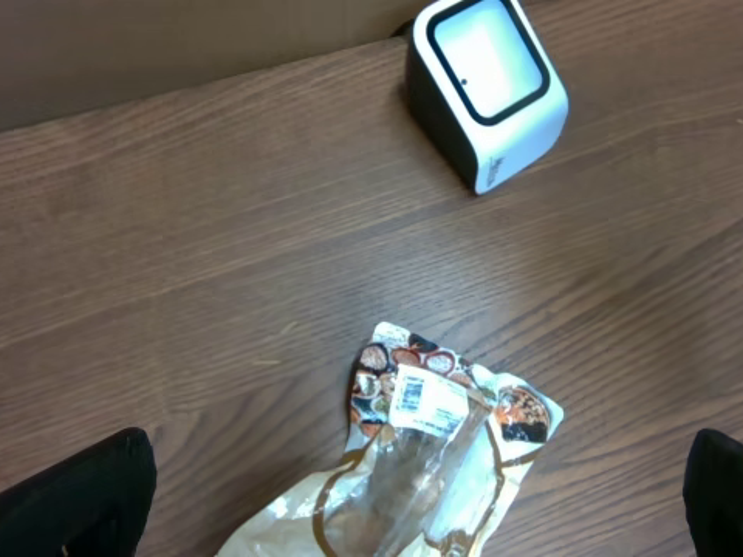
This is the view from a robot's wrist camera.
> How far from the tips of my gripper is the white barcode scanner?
About 30.7cm
